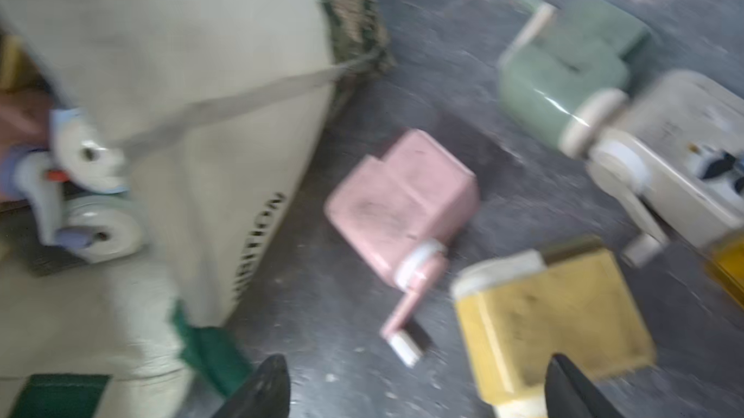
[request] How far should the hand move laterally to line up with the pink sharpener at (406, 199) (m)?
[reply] 0.009 m left.
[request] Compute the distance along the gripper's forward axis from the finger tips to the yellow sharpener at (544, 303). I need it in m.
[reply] About 0.078 m.
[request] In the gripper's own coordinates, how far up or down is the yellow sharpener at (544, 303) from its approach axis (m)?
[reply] 0.048 m down.
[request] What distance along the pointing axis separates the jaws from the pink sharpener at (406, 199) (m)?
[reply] About 0.124 m.
